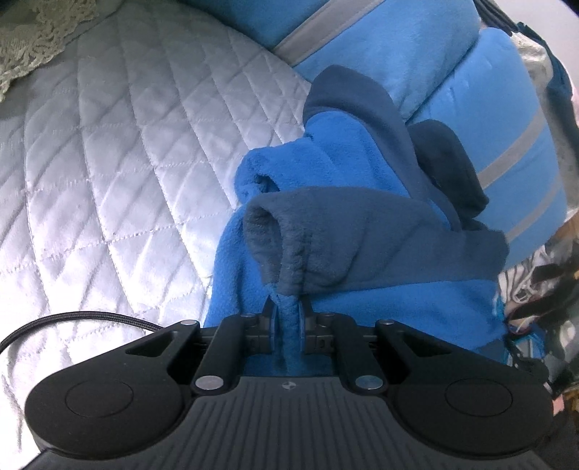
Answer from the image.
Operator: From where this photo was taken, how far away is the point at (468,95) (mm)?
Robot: 304
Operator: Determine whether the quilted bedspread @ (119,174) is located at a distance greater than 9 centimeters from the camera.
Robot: yes
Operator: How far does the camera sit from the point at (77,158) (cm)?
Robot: 11.9
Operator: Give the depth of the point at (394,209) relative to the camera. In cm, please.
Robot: 18.7
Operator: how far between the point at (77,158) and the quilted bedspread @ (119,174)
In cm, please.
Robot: 3.3
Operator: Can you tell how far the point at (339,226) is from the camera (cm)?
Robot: 15.5
